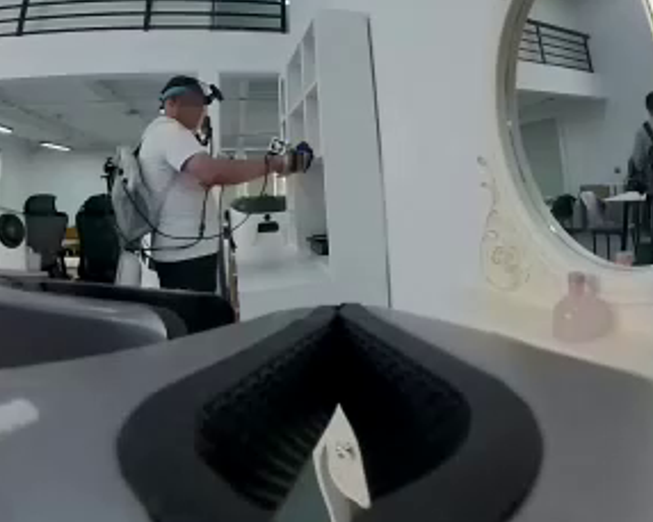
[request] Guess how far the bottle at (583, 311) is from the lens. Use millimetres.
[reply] ~490 millimetres
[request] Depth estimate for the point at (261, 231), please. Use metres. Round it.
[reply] ~2.59 metres
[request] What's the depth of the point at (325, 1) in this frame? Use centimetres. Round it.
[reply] ~179 centimetres
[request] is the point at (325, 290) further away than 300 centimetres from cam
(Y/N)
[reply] N
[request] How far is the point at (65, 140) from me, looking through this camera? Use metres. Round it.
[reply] ~4.72 metres
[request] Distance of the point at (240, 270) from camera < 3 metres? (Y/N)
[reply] Y
